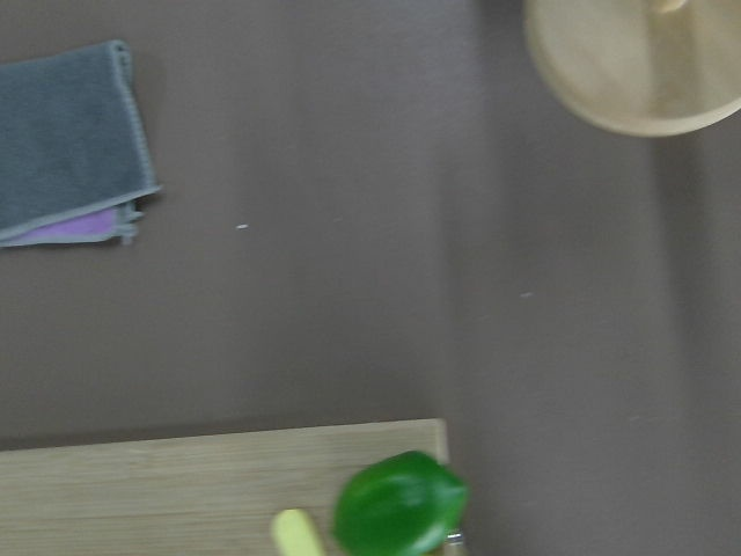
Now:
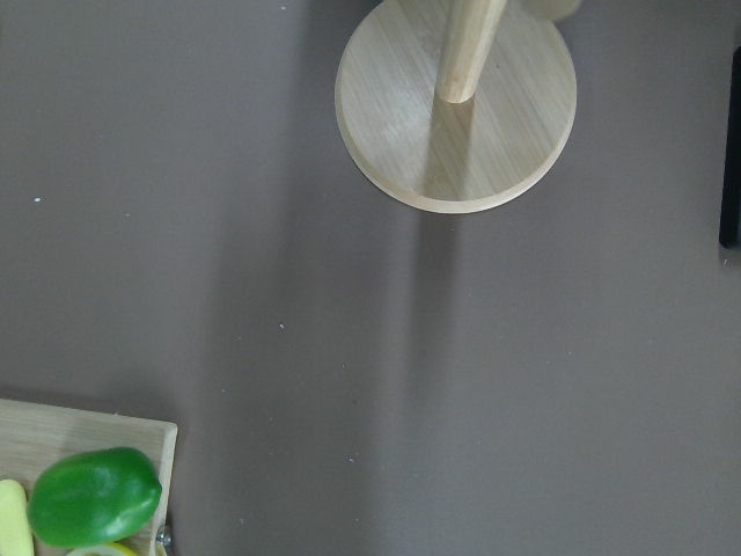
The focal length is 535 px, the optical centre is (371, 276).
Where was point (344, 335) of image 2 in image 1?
[597, 290]
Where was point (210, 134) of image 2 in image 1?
[399, 113]
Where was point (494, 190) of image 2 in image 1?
[735, 94]
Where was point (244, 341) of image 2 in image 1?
[489, 319]
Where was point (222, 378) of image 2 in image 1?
[475, 362]
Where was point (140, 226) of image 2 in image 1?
[350, 224]
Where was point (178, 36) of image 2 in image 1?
[341, 19]
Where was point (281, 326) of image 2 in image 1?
[525, 295]
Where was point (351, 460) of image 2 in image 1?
[637, 422]
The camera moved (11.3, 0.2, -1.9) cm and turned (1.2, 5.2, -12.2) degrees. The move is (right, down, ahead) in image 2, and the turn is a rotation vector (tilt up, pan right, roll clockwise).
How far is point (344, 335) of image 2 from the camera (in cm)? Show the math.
Match in image 1: (597, 290)
Lens distortion: small
With the camera's turn undone = (597, 290) rotated by (-1.2, -5.2, 12.2) degrees = (534, 341)
Disparity in x = 534 - 344 = 190 px
Pixels from centre = 534 - 371 = 163 px
Depth = (focal length × move right - pixels from centre × move ahead) / disparity = (535 × 11.3 - 163 × (-1.9)) / 190 = (6045.5 - (-309.7)) / 190 = 6355.2 / 190 = 33.4 cm
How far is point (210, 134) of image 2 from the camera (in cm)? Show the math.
Match in image 1: (399, 113)
Lens distortion: small
With the camera's turn undone = (399, 113) rotated by (-1.2, -5.2, 12.2) degrees = (383, 130)
Disparity in x = 383 - 210 = 173 px
Pixels from centre = 383 - 371 = 12 px
Depth = (focal length × move right - pixels from centre × move ahead) / disparity = (535 × 11.3 - 12 × (-1.9)) / 173 = (6045.5 - (-22.8)) / 173 = 6068.3 / 173 = 35.1 cm
